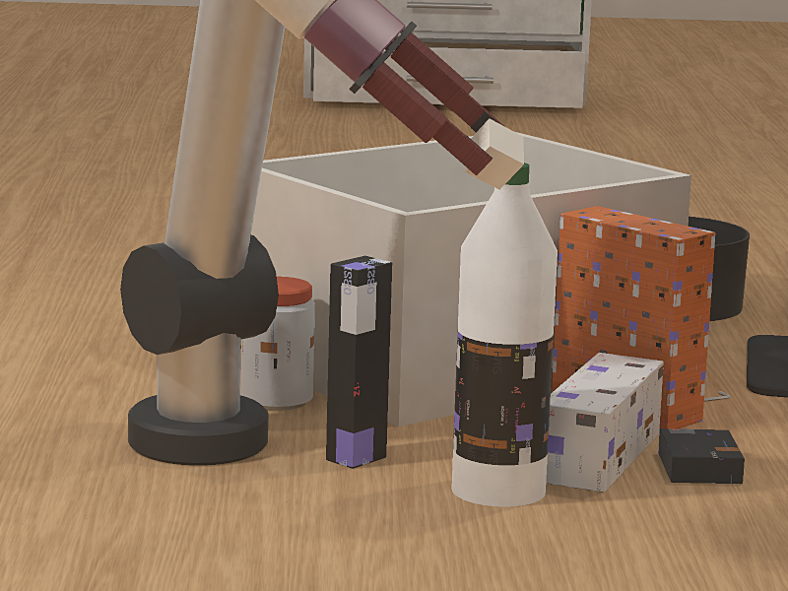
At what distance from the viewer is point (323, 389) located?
2.347m

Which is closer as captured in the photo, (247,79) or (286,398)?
(247,79)

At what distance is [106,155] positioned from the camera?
140.62 inches

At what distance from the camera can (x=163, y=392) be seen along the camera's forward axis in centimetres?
214.2

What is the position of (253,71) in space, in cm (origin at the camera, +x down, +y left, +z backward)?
(-20.3, 12.7, -200.6)

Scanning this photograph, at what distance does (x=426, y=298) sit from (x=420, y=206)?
36.4 cm

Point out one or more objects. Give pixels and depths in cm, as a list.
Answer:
- jar (283, 352): 226.9 cm
- box (635, 300): 225.8 cm

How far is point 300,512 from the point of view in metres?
1.999

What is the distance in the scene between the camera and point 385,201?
100.37 inches

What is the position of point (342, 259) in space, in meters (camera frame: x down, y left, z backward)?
(-0.037, 0.054, -2.289)

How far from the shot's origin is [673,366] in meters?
2.241

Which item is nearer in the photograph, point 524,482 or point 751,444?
point 524,482

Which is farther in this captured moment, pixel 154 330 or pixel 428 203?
pixel 428 203

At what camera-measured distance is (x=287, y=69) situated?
4487 mm

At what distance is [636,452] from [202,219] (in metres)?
0.486

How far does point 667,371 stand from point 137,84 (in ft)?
7.247

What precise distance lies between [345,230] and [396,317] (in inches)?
4.51

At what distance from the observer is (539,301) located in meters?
1.990
